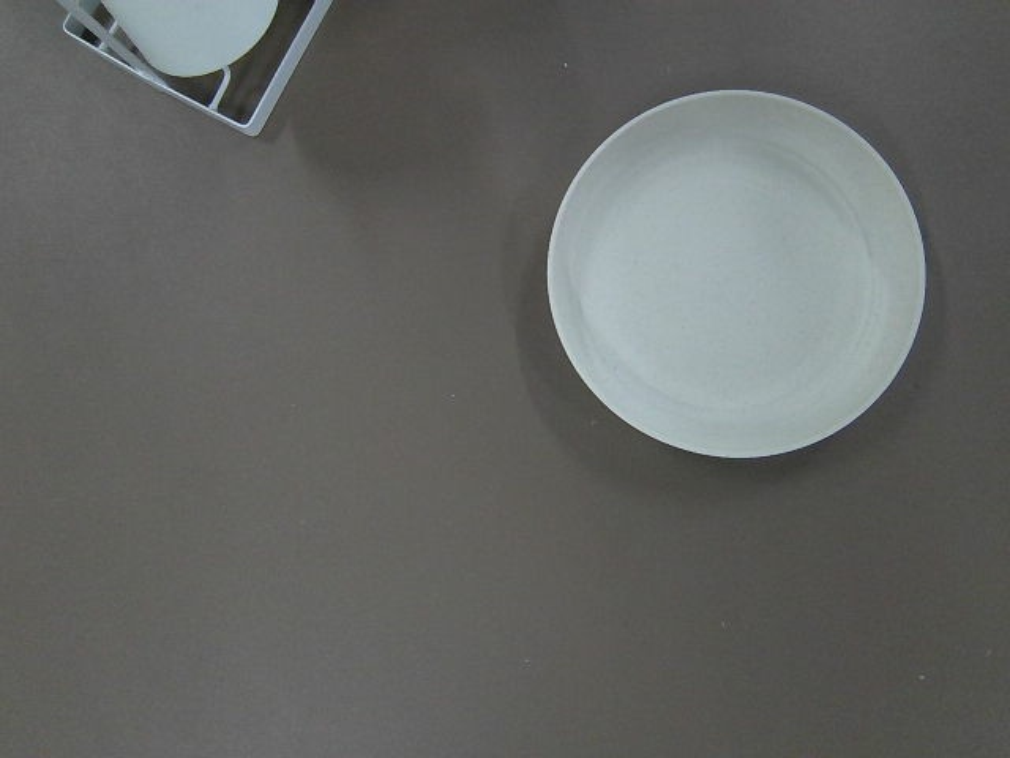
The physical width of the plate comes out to 206 millimeters.
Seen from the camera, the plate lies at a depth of 416 millimeters.
